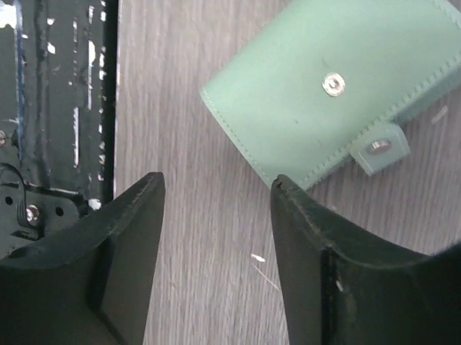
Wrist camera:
The Euclidean distance from the gripper fingertips to the card holder at (340, 60) is 0.075m.
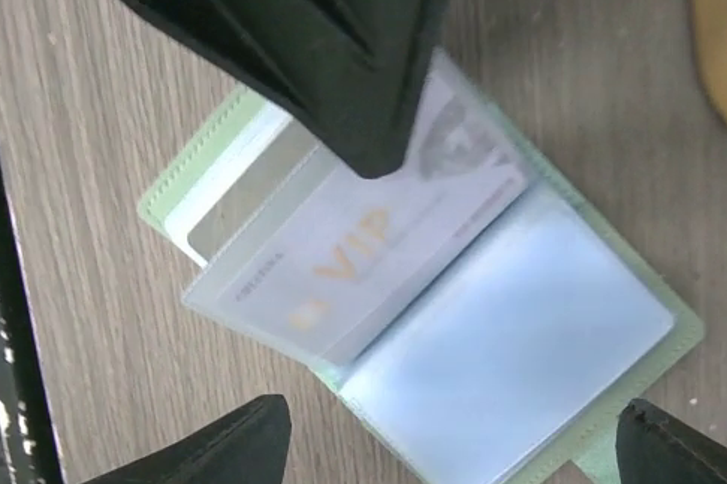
The Euclidean distance from the gripper fingertips to the pale card at (359, 259) is 0.059m.
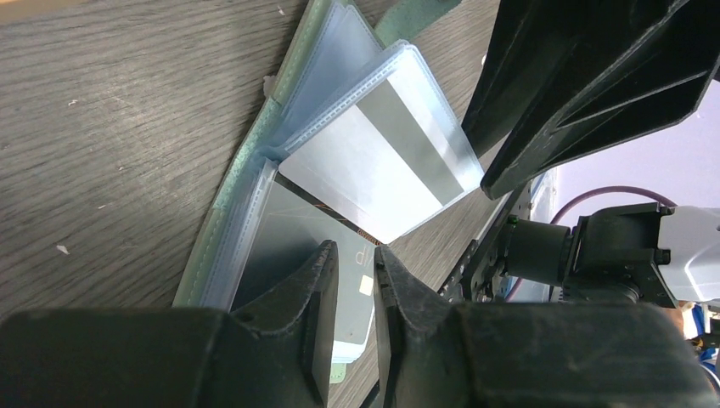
The Euclidean distance from the gripper fingertips to the dark card marked VIP at (280, 229) is 0.033m.
